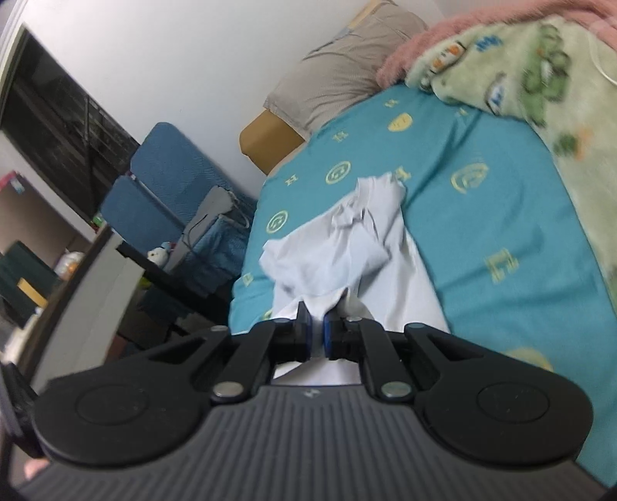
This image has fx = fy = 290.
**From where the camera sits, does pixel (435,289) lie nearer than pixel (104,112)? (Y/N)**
Y

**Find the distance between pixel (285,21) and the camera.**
927 millimeters

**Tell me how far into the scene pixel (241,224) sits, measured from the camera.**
1169 millimeters

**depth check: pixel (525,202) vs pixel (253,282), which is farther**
Pixel (253,282)

